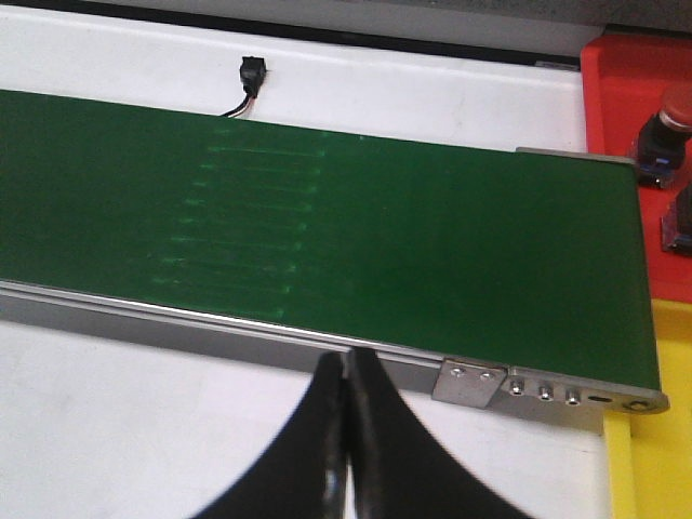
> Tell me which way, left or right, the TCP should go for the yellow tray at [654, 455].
right
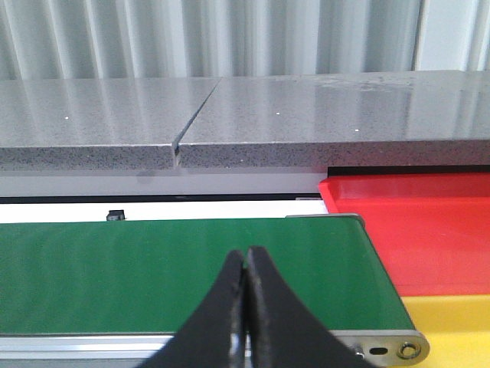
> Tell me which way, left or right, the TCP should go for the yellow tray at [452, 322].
right
